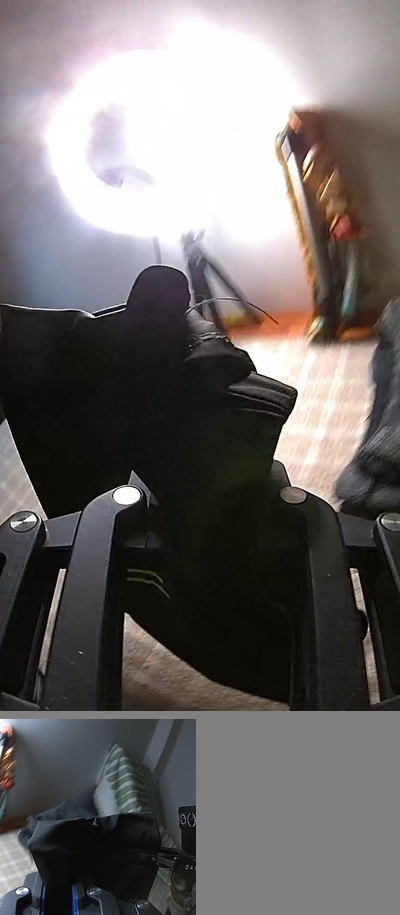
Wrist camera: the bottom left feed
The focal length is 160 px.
* **the spot at pixel [6, 780] range from camera:** 35.9 centimeters.
* **farther of the green-striped pillow seen at [122, 786] and the spot at pixel [26, 866]:** The green-striped pillow seen at [122, 786].
* **distance from camera to the spot at pixel [92, 895]:** 7.4 centimeters.
